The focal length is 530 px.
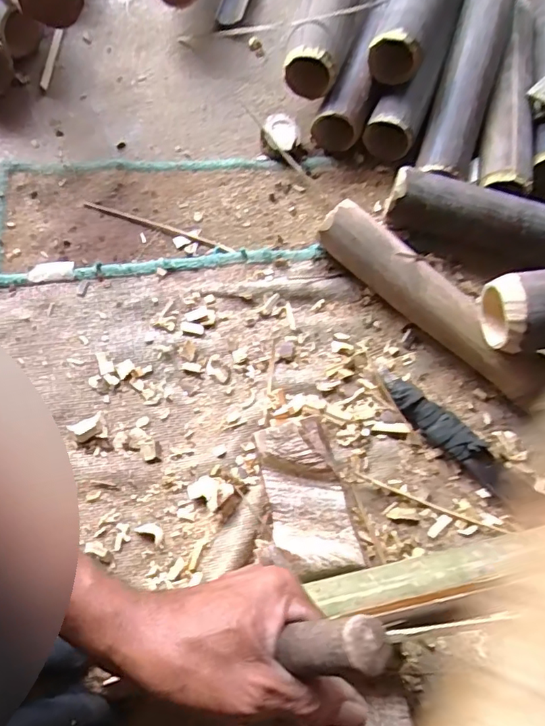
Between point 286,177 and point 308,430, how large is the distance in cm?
31.5

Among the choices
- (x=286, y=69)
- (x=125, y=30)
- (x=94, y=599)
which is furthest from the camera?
(x=125, y=30)

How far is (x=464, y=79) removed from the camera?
0.620 meters

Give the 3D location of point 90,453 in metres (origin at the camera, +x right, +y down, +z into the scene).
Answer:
(-0.183, 0.091, 0.505)

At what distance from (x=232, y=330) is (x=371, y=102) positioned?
0.991ft

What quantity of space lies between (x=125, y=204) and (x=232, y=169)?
5.12 inches

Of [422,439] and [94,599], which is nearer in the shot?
[94,599]

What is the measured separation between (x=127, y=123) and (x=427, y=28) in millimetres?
339

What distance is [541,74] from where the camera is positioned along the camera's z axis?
26.12 inches

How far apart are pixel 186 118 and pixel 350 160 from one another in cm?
20.0

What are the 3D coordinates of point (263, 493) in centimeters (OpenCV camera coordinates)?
(-1.1, 13.0, 51.3)

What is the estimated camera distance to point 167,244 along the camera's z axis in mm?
591

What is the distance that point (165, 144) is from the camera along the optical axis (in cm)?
62.9

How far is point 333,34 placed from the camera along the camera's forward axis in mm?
577

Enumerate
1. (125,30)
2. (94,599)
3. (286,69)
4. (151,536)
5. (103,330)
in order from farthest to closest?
(125,30) → (286,69) → (103,330) → (151,536) → (94,599)

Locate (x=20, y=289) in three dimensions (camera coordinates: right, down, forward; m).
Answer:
(-0.269, -0.078, 0.542)

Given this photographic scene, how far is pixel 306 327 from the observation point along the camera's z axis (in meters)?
0.581

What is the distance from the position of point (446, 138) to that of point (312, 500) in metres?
0.418

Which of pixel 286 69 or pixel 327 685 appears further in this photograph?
pixel 286 69

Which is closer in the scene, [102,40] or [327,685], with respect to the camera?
[327,685]

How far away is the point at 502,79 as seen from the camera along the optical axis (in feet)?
2.101

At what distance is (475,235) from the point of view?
0.616 m

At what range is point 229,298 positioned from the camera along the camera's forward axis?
578 mm
